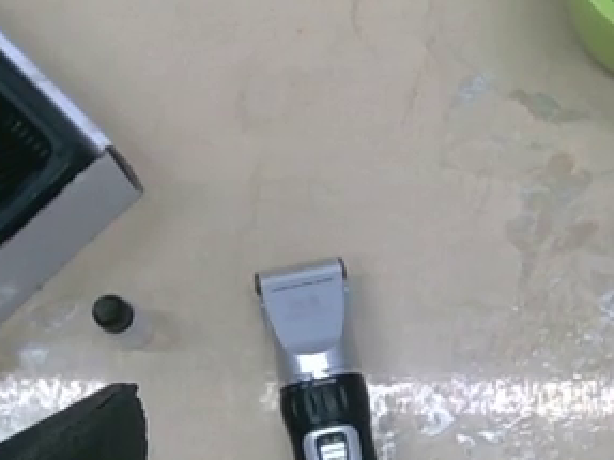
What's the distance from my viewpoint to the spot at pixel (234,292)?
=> approximately 42.8 centimetres
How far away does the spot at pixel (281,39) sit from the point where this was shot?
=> approximately 46.6 centimetres
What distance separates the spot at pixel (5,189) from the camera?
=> approximately 39.6 centimetres
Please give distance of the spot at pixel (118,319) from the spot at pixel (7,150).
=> approximately 9.5 centimetres
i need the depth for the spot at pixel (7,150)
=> approximately 40.5 centimetres
